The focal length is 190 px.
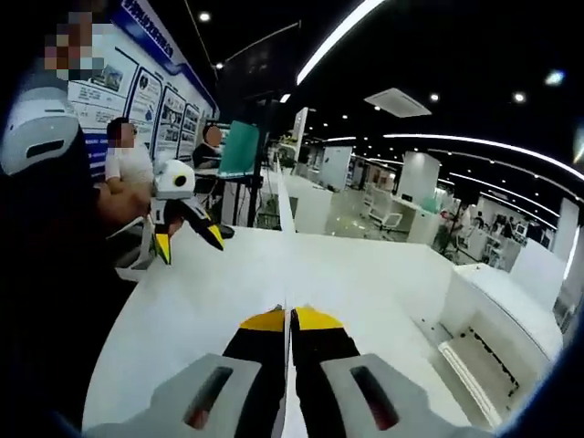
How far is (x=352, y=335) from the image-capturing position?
281 millimetres

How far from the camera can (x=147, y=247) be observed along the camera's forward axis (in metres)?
0.747

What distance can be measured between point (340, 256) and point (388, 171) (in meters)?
5.448

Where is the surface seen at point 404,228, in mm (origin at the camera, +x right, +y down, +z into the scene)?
(2170, 129, 3217)

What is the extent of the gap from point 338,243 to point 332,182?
6.940 ft

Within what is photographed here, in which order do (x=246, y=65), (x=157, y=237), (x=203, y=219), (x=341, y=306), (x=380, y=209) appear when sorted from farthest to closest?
(x=380, y=209) > (x=246, y=65) > (x=341, y=306) > (x=203, y=219) > (x=157, y=237)

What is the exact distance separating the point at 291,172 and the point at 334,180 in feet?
3.068

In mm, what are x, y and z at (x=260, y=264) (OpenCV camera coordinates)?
(-75, 103, 456)

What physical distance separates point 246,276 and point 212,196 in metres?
2.167

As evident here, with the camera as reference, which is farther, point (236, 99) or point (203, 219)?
point (236, 99)

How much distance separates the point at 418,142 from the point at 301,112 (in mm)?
3497

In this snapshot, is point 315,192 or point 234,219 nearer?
point 234,219

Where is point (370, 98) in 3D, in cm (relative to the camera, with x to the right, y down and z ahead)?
(135.4, -213.0, 259.5)

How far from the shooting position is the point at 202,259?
416 mm

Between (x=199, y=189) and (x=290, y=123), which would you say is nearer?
(x=199, y=189)

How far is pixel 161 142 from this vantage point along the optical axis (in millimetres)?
2168

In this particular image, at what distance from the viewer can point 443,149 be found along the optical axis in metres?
3.672

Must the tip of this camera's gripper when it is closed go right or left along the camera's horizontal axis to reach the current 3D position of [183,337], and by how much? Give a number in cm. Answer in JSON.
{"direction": "left", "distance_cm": 16.8}

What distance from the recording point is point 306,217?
2146 mm

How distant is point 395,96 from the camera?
217.9cm

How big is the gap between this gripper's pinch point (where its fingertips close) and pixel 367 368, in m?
0.083

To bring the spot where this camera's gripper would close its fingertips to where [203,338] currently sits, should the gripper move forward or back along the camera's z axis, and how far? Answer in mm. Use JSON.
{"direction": "forward", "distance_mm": 92}

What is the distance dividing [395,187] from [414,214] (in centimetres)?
245.5

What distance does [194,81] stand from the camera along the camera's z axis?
2.539 metres

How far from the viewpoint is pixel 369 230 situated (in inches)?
148.01

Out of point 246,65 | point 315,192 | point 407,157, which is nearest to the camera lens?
point 246,65

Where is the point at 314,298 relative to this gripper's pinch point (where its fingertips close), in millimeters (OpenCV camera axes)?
(36, 102, 242)
